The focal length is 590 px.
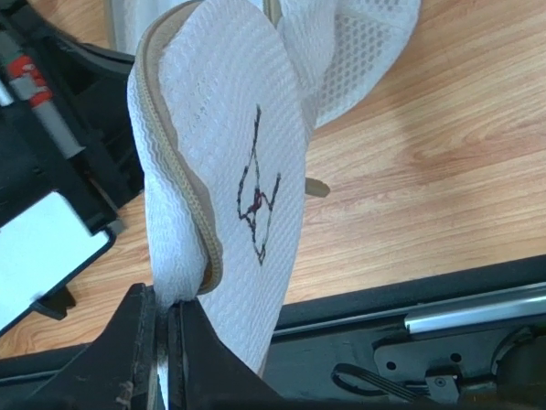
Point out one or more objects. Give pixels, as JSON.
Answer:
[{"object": "dark scribble", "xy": [255, 190]}]

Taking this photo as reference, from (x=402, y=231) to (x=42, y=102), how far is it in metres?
0.248

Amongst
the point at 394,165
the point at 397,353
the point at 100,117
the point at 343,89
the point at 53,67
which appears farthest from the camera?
the point at 397,353

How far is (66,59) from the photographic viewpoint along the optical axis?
21.8cm

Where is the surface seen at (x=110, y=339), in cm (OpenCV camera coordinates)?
(-2.8, 2.3, 9.6)

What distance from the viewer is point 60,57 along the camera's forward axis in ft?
0.707

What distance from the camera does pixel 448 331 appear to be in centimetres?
38.7

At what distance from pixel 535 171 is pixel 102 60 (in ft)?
0.794

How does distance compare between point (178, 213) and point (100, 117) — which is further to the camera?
point (100, 117)

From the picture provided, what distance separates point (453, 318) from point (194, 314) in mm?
304

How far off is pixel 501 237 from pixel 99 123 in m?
0.243

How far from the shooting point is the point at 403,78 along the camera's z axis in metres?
0.359

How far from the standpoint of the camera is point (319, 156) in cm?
38.9

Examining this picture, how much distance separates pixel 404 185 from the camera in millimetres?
377

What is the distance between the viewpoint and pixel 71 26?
422 mm

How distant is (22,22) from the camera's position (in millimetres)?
204

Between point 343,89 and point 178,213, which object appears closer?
point 178,213

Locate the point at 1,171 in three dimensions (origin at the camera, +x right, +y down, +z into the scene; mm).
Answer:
(-108, -14, 220)
